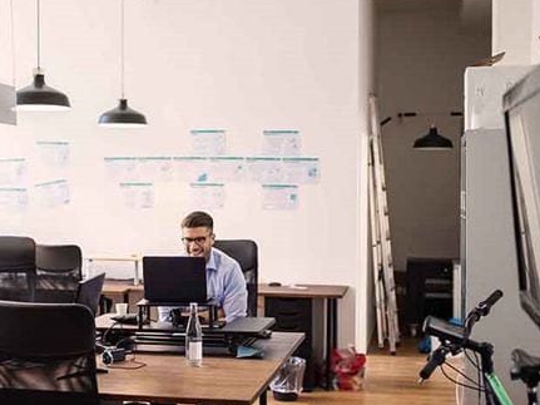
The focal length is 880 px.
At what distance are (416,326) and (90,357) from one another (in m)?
6.62

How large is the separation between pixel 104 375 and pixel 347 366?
3450 mm

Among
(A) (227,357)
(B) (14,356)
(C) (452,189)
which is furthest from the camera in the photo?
(C) (452,189)

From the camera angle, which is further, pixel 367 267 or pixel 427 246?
pixel 427 246

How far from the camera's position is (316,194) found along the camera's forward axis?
7.37m

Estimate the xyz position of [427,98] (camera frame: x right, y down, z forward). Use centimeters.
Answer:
(181, -119, 1023)

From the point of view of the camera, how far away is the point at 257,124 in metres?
7.41

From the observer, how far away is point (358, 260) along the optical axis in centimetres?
742

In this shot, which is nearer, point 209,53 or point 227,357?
point 227,357

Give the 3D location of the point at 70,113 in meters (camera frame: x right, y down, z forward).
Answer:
(-1.75, -0.78, 7.64)

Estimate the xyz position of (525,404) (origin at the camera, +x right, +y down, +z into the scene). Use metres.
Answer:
(1.36, 1.08, 4.74)

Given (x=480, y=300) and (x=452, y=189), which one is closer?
(x=480, y=300)

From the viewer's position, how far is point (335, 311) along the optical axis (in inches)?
270

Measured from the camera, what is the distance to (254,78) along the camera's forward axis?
292 inches

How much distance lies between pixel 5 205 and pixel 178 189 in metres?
1.59

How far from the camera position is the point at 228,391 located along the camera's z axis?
3.23 m

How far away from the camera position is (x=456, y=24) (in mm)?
10170

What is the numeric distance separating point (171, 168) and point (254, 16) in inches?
57.6

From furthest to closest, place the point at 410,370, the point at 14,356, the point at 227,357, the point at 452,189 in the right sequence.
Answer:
the point at 452,189
the point at 410,370
the point at 227,357
the point at 14,356

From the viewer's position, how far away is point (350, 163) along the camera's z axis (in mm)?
7309

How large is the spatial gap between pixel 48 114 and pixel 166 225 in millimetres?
1455

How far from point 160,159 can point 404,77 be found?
12.7 feet

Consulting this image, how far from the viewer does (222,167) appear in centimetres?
745
